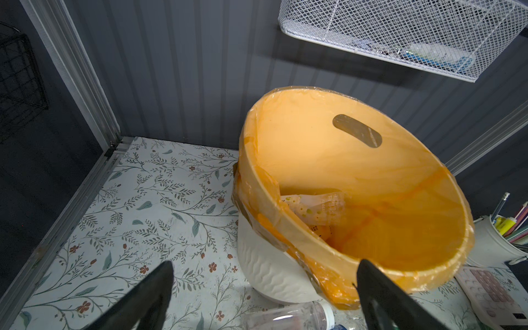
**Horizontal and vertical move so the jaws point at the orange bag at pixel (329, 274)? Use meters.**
0.057 m right and 0.060 m down

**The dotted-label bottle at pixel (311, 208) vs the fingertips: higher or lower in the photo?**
Higher

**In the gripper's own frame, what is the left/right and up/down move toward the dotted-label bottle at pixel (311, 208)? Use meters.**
0.101 m right and 0.154 m down

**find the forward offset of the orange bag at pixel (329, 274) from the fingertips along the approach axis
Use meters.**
About 0.040 m

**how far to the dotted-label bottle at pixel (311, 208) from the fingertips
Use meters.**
About 0.300 m

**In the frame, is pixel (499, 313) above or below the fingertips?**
Below

